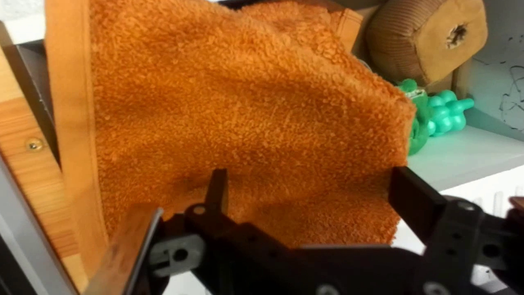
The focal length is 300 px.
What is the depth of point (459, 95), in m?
0.281
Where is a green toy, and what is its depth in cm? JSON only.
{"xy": [439, 116], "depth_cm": 26.1}
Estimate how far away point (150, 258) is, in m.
0.098
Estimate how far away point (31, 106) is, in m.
0.143
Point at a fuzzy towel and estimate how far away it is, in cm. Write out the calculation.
Position in the image: (233, 90)
Edge pixels: (95, 121), (411, 124)
Size in pixels = sqrt((411 - 95)^2 + (124 - 121)^2) = 316 px
Physical size: about 14.7 cm
Depth = focal length * physical size / size in pixels = 300 * 14.7 / 316 = 14.0 cm
